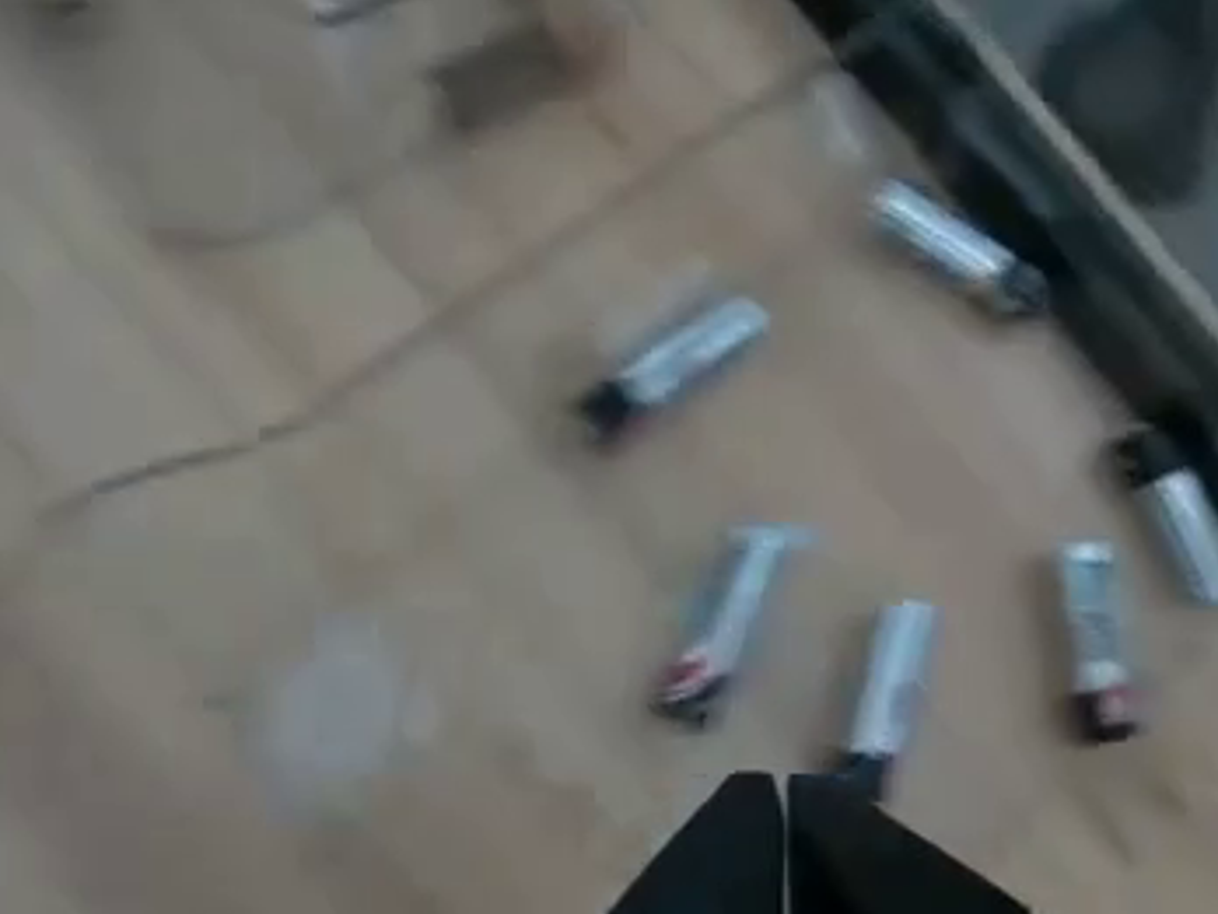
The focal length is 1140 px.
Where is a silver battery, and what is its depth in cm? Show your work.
Position in the image: (904, 639)
Opposite edges: (873, 758), (915, 599)
Size in pixels = √((915 − 873)² + (758 − 599)²) = 164 px
Physical size ≈ 4.0 cm
Distance = focal length × physical size / size in pixels = 1140 × 4.0 / 164 = 27.8 cm
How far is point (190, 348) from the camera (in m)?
0.262
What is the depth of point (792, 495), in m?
0.283
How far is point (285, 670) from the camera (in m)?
0.256
